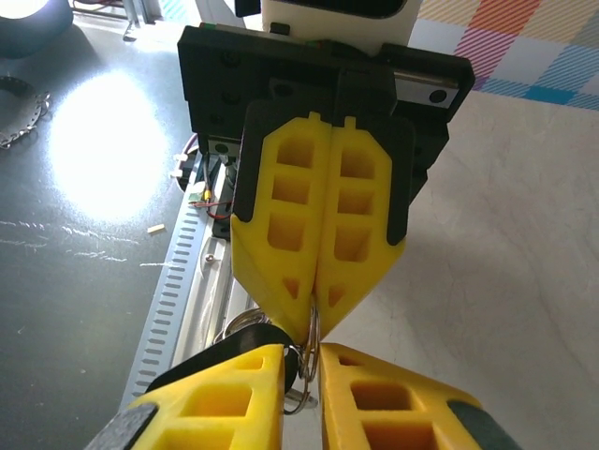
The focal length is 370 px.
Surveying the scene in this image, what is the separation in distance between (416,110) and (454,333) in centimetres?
38.6

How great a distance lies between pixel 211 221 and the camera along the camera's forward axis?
0.484 m

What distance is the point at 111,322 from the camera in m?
0.415

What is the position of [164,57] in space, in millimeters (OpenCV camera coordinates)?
(-218, -281, 609)

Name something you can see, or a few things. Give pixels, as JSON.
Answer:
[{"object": "keyring", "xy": [308, 371]}]

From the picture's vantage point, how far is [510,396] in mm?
421

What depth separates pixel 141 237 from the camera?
1.521 ft

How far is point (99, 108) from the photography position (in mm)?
548

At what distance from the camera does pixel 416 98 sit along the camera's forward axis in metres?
0.134

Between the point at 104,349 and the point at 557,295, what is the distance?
22.29 inches

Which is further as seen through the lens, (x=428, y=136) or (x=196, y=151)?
(x=196, y=151)

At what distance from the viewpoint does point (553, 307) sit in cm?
47.6

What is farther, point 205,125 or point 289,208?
point 205,125

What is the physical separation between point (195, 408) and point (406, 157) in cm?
8.6

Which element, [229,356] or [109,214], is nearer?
[229,356]

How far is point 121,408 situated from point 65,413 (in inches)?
2.13

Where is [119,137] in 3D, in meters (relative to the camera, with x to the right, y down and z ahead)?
(-0.254, -0.128, 0.529)

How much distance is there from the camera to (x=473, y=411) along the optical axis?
0.060 m
